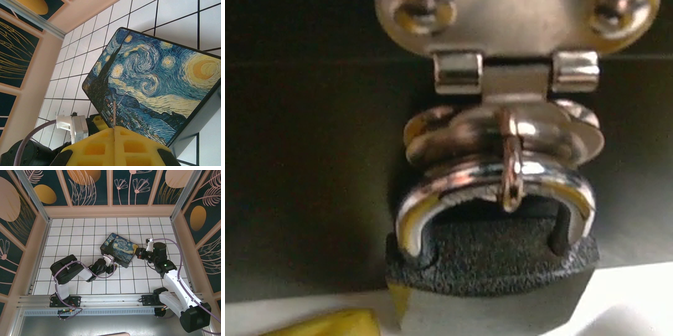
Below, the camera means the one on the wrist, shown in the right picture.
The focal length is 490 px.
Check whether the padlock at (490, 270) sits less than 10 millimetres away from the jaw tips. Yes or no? No
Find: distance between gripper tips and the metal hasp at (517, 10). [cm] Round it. 7 centimetres
